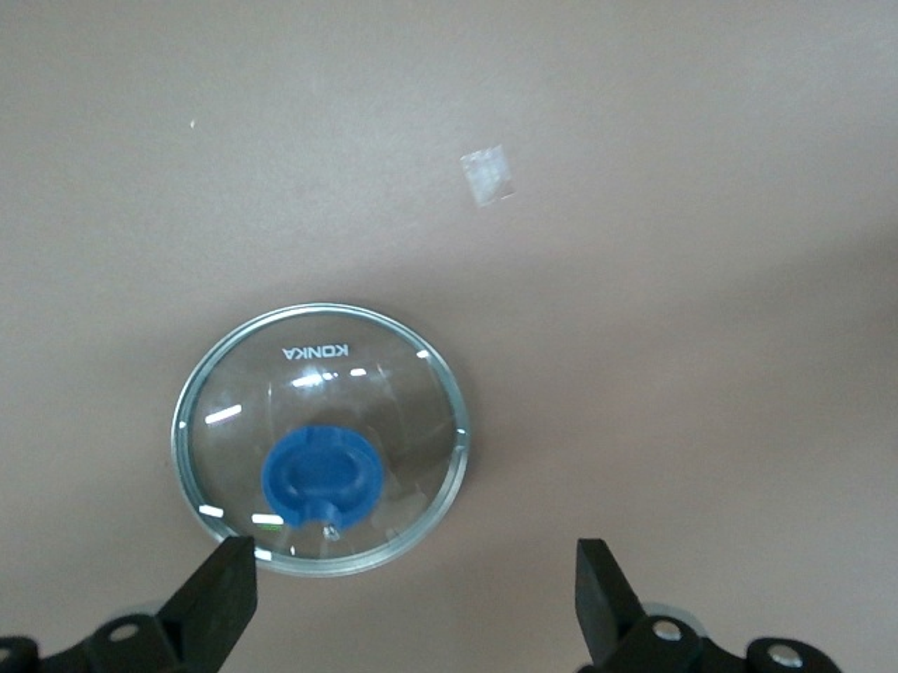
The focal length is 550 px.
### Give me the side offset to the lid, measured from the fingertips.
62mm left

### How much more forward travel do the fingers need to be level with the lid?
approximately 127mm

